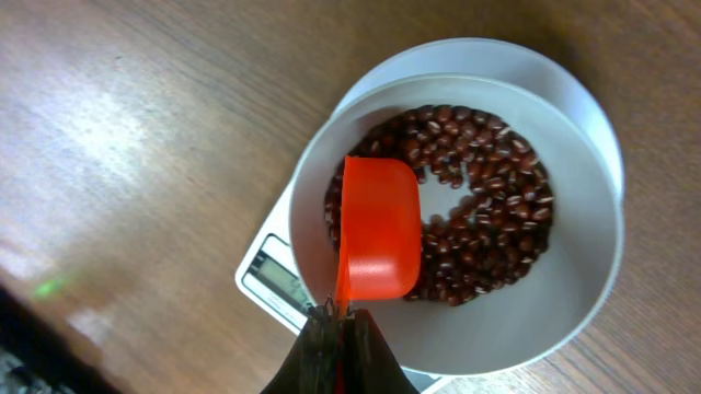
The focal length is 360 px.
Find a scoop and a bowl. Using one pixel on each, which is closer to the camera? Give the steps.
Scoop: pixel (380, 208), depth ≈ 12.2 cm
Bowl: pixel (475, 338), depth ≈ 15.5 cm
Depths: 12.2 < 15.5
Answer: scoop
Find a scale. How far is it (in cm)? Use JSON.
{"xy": [495, 59], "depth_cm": 15.3}
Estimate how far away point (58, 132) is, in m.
0.278
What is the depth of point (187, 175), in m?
0.256
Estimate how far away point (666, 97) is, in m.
0.172
